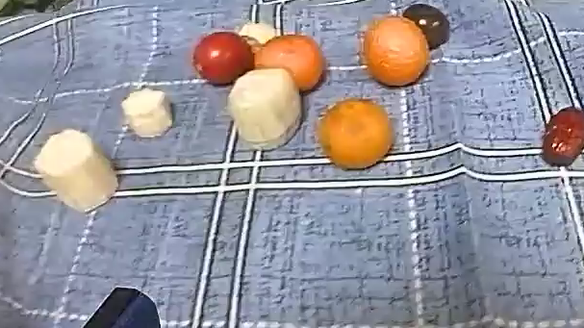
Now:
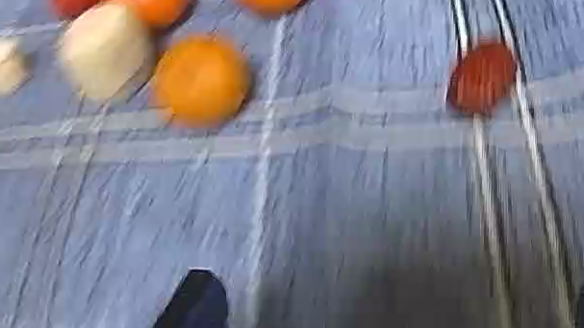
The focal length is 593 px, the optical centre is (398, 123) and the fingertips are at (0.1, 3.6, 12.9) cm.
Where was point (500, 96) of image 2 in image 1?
[579, 151]
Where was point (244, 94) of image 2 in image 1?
[390, 144]
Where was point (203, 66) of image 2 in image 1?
[366, 123]
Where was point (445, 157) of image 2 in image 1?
[544, 192]
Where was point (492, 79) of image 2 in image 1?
[574, 140]
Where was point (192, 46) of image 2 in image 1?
[355, 107]
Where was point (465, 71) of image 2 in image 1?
[555, 134]
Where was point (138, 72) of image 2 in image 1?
[293, 124]
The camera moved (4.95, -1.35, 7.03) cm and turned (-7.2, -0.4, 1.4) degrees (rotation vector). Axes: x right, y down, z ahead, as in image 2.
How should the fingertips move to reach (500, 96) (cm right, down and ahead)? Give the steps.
In image 1: (579, 151)
Lens distortion: too large to triangulate
Estimated depth ~ 17.6 cm
Right of the camera = (x - centre x) * depth / focal length = (500 - 398) * 17.6 / 593 = 3.0 cm
Down from the camera = (y - centre y) * depth / focal length = (96 - 123) * 17.6 / 593 = -0.8 cm
Offset = (right, down, depth) - fingertips = (3.0, -0.8, 17.6) - (0.1, 3.6, 12.9) = (2.9, -4.4, 4.7) cm
Between the fingers? no
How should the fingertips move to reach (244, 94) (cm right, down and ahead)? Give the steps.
In image 1: (390, 144)
Lens distortion: small
Without the rotation = (390, 144) rotated by (7.2, 0.4, -1.4) degrees = (394, 69)
Disparity in x = 394 - 244 = 150 px
Pixels from centre = 394 - 398 = -4 px
Depth = (focal length * move right - pixels from centre * move ahead) / disparity = (593 * 4.95 - (-4) * 7.03) / 150 = (2935.35 - (-28.12)) / 150 = 2963.47 / 150 = 19.8 cm
Right of the camera = (x - centre x) * depth / focal length = (244 - 398) * 19.8 / 593 = -5.1 cm
Down from the camera = (y - centre y) * depth / focal length = (94 - 123) * 19.8 / 593 = -1.0 cm
Offset = (right, down, depth) - fingertips = (-5.1, -1.0, 19.8) - (0.1, 3.6, 12.9) = (-5.2, -4.6, 6.9) cm
Between the fingers? no
